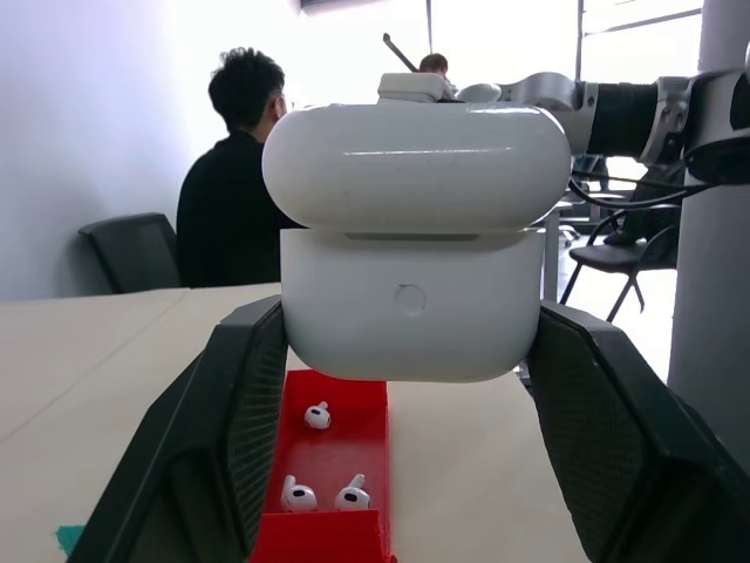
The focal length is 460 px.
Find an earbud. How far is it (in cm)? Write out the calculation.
Location: (298, 497)
Opposite edges: (283, 493), (313, 493)
Size in pixels = 313 − 283 = 30 px
Real size ≈ 1.5 cm
Depth = focal length × real size / size in pixels = 460 × 1.5 / 30 = 23.0 cm
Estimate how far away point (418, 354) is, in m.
0.086
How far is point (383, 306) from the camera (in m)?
0.085
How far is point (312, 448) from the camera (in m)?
0.283
